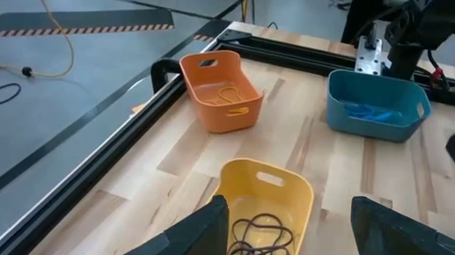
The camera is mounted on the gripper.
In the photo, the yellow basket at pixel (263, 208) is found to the left of the gripper.
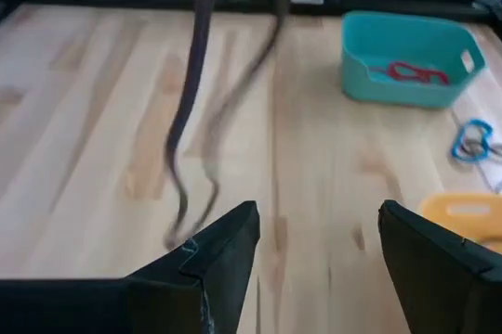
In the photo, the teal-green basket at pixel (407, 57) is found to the right of the gripper.
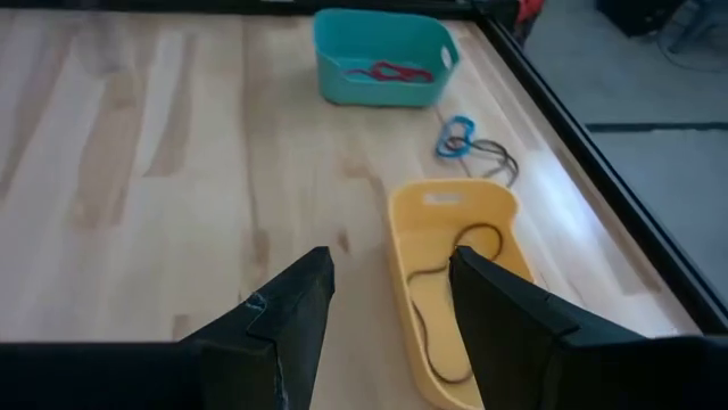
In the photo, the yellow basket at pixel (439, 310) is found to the right of the gripper.
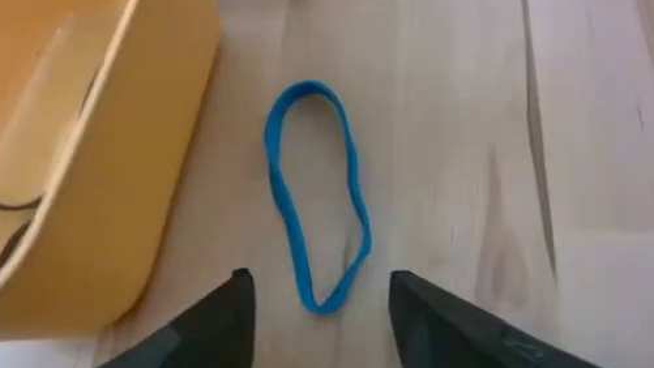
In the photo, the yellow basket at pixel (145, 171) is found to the left of the gripper.
